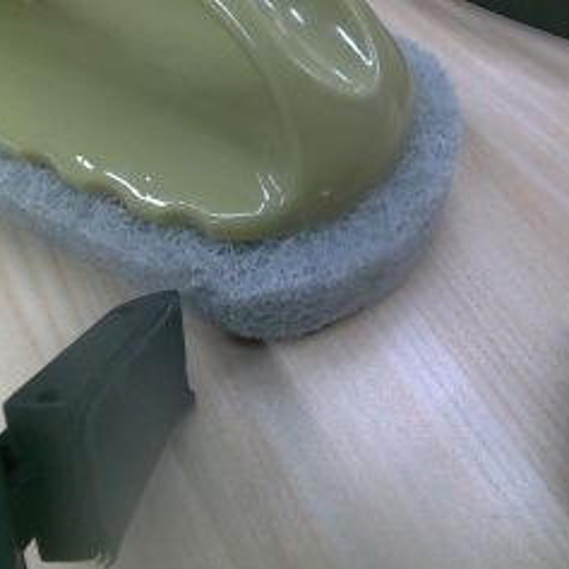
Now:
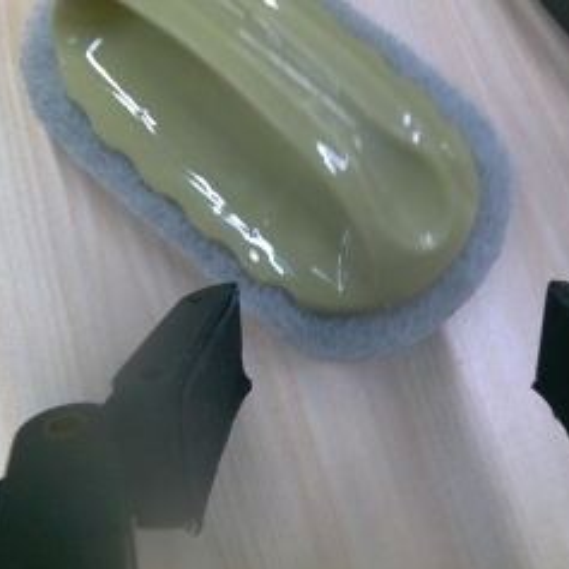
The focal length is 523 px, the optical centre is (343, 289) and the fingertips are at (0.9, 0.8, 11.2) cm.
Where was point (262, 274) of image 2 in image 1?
[158, 209]
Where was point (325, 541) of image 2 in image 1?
out of view
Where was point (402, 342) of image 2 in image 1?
[361, 252]
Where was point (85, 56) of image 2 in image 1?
out of view
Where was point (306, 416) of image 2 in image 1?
[262, 432]
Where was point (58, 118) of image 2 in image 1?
out of view
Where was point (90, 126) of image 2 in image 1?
out of view
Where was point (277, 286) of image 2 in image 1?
[181, 224]
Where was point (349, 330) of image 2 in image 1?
[284, 252]
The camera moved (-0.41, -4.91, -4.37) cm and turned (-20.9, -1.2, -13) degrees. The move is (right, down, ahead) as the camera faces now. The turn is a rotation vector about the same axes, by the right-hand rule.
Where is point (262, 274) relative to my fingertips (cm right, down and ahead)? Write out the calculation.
In image 1: (158, 209)
Lens distortion: small
Without the rotation = (158, 209) rotated by (20.9, 1.2, 13) degrees = (193, -52)
Parallax in y = -52 - 274 = -326 px
Pixels from centre = -52 - 289 = -341 px
Depth = (focal length · move down - pixels from centre · move ahead) / parallax = (523 · (-4.91) - (-341) · (-4.37)) / (-326) = (-2567.93 - 1490.17) / (-326) = -4058.1 / (-326) = 12.4 cm
Right of the camera = (x - centre x) · depth / focal length = (262 - 343) · 12.4 / 523 = -1.9 cm
Down from the camera = (y - centre y) · depth / focal length = (274 - 289) · 12.4 / 523 = -0.4 cm
Offset = (right, down, depth) - fingertips = (-1.9, -0.4, 12.4) - (0.9, 0.8, 11.2) = (-2.8, -1.2, 1.2) cm
Between the fingers? no
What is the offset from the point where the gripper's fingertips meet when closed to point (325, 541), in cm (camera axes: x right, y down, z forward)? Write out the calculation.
In image 1: out of view, so can't triangulate
Estimated depth ≈ 14.0 cm
Right of the camera = (x - centre x) · depth / focal length = (325 - 343) · 14.0 / 523 = -0.5 cm
Down from the camera = (y - centre y) · depth / focal length = (541 - 289) · 14.0 / 523 = 6.7 cm
Offset = (right, down, depth) - fingertips = (-0.5, 6.7, 14.0) - (0.9, 0.8, 11.2) = (-1.4, 5.9, 2.8) cm
Between the fingers? no
